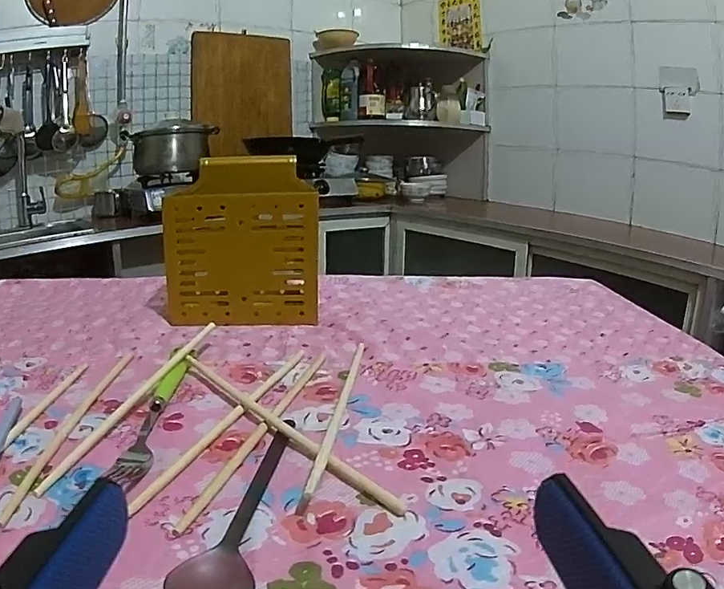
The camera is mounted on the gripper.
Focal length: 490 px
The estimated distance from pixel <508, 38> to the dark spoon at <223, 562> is 2.10 meters.
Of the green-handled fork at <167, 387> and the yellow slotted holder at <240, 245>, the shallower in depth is the green-handled fork.
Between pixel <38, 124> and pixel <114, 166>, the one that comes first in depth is pixel <38, 124>.
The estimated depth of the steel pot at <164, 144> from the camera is 1.34 meters.
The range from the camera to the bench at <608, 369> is 0.39 meters.
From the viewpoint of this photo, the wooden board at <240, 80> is 1.80 meters away.
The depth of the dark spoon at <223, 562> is 0.18 meters.
